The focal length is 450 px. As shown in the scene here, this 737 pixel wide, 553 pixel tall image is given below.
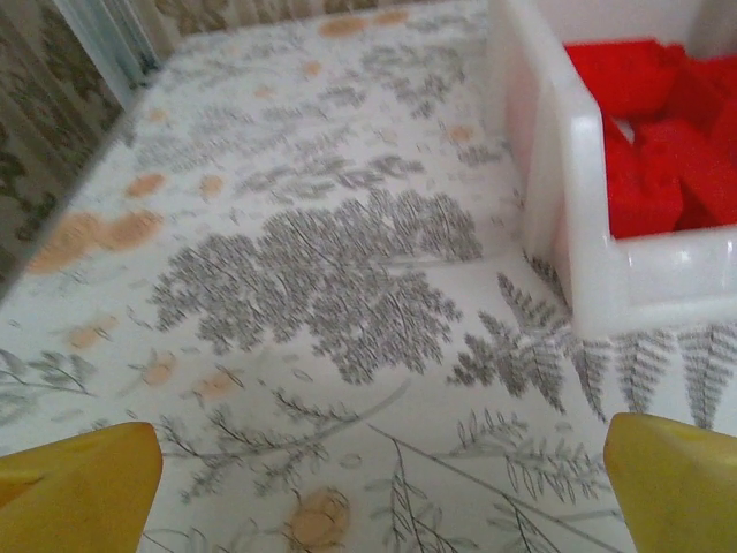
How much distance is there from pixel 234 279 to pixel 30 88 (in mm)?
275

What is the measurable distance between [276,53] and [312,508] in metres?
0.334

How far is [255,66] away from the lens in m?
0.348

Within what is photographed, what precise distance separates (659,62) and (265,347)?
20.5 cm

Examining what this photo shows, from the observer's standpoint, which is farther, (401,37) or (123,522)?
(401,37)

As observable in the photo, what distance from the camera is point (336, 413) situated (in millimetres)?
163

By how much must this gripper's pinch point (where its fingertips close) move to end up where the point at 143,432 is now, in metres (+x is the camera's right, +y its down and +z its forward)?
(-0.048, -0.003, -0.005)

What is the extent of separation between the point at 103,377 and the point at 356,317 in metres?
0.111

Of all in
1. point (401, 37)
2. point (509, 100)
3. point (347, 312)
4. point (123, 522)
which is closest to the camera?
point (123, 522)

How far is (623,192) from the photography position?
0.153 meters

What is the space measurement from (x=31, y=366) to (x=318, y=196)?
0.154 metres

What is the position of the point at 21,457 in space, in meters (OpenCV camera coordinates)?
(-0.060, 0.031, 0.076)

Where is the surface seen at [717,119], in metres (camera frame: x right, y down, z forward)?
(0.138, -0.063, 0.178)

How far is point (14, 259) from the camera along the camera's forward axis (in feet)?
1.042

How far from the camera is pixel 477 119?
26.0cm

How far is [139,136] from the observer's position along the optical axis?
1.012ft

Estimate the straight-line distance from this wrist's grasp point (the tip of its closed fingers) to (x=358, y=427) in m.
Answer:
0.068

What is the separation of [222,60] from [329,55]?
0.307ft

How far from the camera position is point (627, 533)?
12.7cm

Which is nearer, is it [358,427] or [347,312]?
[358,427]

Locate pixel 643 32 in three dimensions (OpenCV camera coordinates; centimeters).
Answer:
(13.9, -12.6, 22.8)

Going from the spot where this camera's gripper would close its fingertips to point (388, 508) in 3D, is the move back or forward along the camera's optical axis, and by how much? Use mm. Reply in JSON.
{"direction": "forward", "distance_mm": 47}

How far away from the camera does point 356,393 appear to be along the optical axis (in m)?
0.167

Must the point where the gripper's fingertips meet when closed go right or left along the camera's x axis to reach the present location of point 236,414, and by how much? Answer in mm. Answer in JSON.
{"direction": "left", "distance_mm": 53}

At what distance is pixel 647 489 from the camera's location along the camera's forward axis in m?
0.080

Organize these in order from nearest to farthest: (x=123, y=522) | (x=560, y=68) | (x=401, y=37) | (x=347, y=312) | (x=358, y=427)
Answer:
1. (x=123, y=522)
2. (x=560, y=68)
3. (x=358, y=427)
4. (x=347, y=312)
5. (x=401, y=37)
